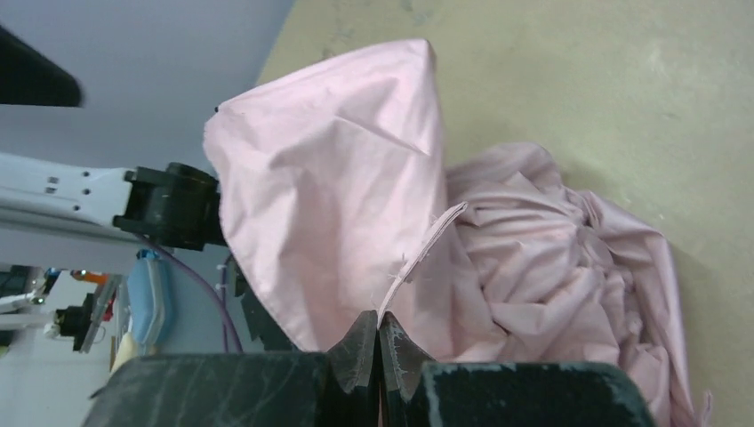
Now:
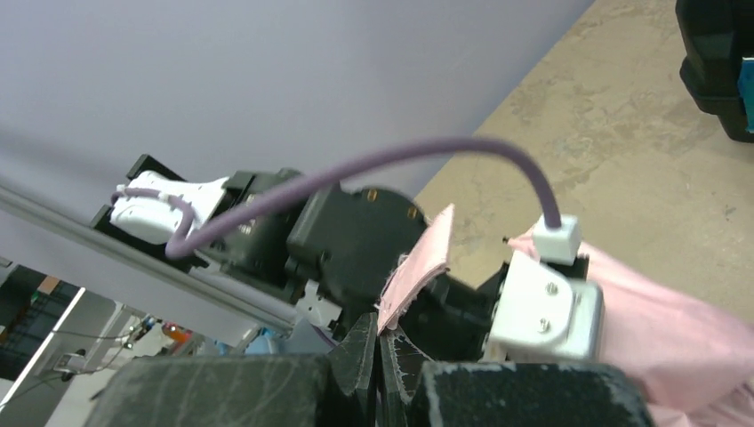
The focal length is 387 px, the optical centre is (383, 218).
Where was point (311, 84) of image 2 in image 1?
out of view
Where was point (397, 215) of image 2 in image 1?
moved
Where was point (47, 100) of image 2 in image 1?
out of view
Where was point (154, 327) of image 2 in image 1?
[61, 275]
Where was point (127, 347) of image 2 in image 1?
[38, 302]
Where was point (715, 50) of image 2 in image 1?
out of view
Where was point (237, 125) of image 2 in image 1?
out of view
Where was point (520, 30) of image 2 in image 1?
out of view
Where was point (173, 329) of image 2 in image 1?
[84, 273]
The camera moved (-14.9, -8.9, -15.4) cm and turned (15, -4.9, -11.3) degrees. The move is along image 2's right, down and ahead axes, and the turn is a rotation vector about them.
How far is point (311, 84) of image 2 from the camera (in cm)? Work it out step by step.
In image 1: out of view, so can't triangulate
Estimated depth ≈ 70.1 cm
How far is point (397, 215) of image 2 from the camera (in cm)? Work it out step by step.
In image 1: it moved, so can't triangulate
Estimated depth ≈ 19.7 cm
